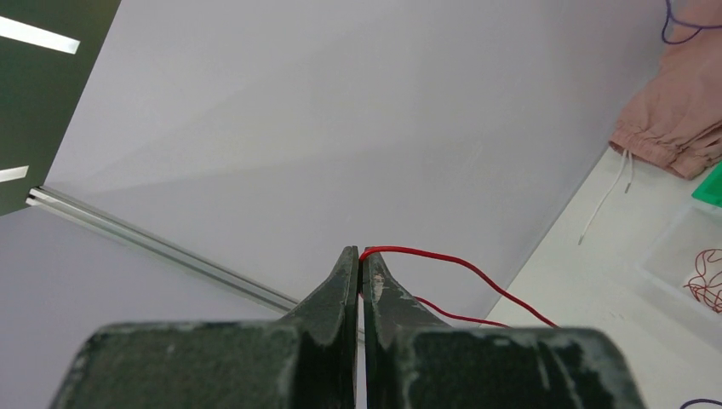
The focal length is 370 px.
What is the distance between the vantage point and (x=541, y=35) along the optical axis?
2.332 ft

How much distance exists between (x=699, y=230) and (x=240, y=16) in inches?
30.71

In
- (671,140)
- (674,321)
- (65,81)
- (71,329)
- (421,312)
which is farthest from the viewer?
(71,329)

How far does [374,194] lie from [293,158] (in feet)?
0.585

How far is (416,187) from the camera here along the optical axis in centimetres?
76.5

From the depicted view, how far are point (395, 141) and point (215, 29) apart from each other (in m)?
0.384

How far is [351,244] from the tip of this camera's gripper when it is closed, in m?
0.637

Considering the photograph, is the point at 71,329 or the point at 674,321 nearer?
the point at 674,321

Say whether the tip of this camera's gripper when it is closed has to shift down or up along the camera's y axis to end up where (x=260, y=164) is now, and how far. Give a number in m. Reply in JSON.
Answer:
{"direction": "up", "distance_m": 0.099}

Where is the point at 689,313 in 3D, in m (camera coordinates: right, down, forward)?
(0.432, 0.145, 0.489)

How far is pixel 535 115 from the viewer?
2.464ft

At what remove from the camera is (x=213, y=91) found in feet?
2.220

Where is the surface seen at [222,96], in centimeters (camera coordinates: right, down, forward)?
(-26.8, -20.3, 68.1)

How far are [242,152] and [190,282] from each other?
0.282 m

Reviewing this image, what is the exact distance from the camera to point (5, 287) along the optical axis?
69.6cm

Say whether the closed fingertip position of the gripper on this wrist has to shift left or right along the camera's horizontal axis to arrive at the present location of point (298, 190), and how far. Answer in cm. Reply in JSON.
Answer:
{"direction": "left", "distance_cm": 13.6}

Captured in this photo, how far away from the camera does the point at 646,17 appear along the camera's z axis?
72.1 centimetres

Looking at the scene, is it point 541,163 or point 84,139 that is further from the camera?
point 541,163

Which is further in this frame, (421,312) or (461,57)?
(461,57)

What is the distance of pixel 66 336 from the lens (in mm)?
738

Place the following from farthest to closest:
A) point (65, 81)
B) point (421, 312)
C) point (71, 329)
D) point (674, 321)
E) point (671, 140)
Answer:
point (71, 329) → point (65, 81) → point (671, 140) → point (674, 321) → point (421, 312)

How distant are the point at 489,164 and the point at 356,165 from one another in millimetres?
280

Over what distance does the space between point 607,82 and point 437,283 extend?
1.803 feet

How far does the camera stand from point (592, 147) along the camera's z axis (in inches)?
30.73

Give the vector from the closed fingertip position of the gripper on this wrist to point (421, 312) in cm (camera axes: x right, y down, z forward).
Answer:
(1.4, 0.5, -6.7)

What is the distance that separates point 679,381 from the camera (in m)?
0.464

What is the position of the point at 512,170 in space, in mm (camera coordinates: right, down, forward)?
(309, -74, 777)
